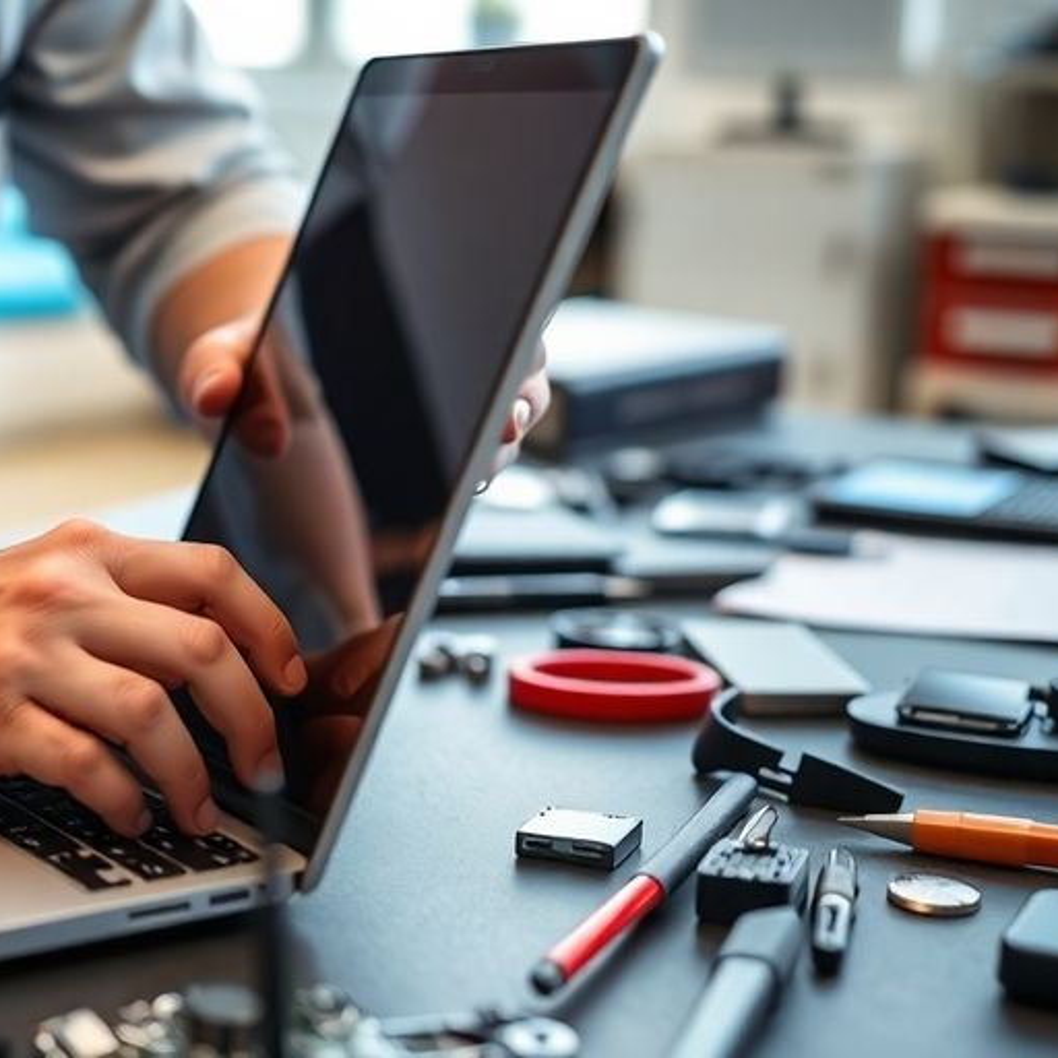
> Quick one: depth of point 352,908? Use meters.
From where the picture was taken, point 352,908 is about 1.064 m away.
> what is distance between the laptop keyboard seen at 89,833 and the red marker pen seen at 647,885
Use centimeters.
A string stretched from the laptop keyboard seen at 89,833 to the red marker pen seen at 647,885 would measure 18.7 cm.
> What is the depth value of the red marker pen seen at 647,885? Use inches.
The camera is separated from the red marker pen seen at 647,885 by 41.5 in.
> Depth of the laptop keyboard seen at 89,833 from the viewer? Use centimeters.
The z-distance from the camera to the laptop keyboard seen at 89,833 is 108.5 cm.
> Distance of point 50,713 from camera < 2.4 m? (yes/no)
yes
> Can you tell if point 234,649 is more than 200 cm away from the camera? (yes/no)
no
